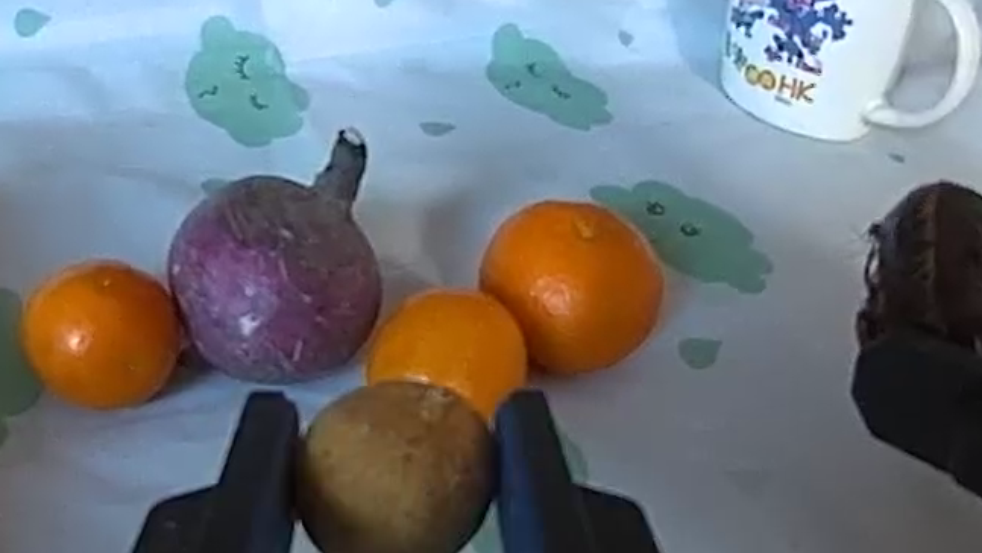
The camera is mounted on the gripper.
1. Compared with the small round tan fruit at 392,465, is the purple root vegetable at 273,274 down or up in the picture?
up
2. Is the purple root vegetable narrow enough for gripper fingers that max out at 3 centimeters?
no
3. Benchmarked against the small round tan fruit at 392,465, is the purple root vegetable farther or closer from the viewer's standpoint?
farther
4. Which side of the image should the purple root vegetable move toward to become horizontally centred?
right
